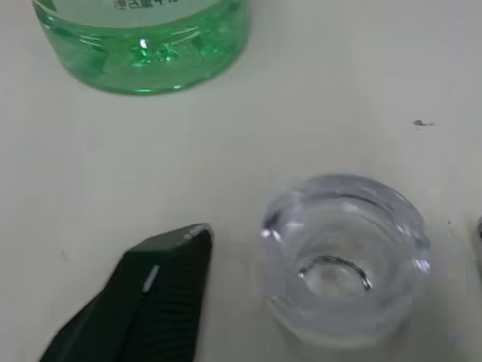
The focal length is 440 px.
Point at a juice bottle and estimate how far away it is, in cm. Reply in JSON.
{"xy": [139, 15], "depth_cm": 11.4}
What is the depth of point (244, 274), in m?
0.100
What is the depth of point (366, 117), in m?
0.132
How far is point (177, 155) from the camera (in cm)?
12.4
